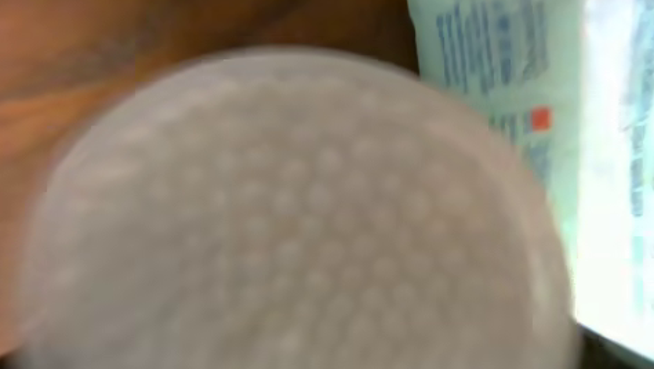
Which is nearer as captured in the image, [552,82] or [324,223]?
[324,223]

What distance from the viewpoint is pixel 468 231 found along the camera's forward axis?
2.61 inches

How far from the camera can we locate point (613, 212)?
0.124m

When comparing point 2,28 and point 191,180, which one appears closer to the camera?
point 191,180

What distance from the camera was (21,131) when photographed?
141mm

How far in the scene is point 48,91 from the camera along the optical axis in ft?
0.452

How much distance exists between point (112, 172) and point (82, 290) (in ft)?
0.057

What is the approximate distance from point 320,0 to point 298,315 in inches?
3.96

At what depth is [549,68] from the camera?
115 mm

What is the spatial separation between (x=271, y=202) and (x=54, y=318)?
35mm

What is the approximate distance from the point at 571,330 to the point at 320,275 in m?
0.048

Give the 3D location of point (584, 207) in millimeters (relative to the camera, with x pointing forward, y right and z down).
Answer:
(123, 69, 6)

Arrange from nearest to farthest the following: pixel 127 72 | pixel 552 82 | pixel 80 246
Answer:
1. pixel 80 246
2. pixel 552 82
3. pixel 127 72

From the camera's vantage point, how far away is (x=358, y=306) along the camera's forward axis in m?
0.065

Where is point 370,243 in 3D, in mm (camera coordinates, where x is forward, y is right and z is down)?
(65, 6, 9)

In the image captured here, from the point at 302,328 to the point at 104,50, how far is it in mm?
115

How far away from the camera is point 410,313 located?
6.5 centimetres

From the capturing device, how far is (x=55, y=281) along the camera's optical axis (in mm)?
62

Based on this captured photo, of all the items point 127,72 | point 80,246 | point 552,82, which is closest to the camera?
point 80,246

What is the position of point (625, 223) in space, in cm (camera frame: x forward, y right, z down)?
(12.6, 8.2, 1.1)

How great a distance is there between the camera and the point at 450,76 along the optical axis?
0.123m
